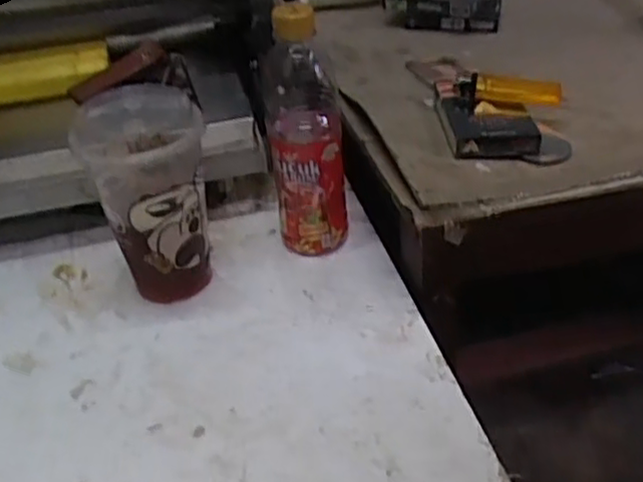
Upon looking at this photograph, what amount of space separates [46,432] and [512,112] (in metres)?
0.40

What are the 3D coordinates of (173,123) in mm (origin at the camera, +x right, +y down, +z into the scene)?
(-108, -85, 522)

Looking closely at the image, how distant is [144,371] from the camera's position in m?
0.49

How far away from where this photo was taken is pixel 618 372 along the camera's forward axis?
139.9 cm

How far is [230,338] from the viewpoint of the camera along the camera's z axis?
1.675ft

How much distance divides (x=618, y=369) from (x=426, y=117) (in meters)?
1.03

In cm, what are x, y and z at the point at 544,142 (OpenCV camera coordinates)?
(15.9, -7.0, 50.7)

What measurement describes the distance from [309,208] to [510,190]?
6.21 inches

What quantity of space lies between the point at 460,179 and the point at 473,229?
0.04 meters

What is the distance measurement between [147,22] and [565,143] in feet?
1.29

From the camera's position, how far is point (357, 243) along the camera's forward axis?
23.66 inches

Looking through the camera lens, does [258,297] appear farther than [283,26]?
Yes

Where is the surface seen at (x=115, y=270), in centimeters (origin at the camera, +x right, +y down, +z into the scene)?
(-16.8, 2.4, 59.0)

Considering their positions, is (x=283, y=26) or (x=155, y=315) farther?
(x=155, y=315)

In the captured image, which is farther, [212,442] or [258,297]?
[258,297]

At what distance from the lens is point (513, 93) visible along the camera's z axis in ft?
1.78

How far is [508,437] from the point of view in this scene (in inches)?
47.88

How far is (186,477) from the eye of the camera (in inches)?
16.63

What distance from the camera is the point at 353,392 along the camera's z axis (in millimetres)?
471

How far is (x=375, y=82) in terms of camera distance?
0.68 metres

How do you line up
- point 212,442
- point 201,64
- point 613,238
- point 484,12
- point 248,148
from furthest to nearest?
point 484,12 → point 201,64 → point 248,148 → point 613,238 → point 212,442

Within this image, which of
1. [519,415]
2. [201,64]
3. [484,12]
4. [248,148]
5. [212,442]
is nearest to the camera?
[212,442]

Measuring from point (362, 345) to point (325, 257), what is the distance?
0.10 meters
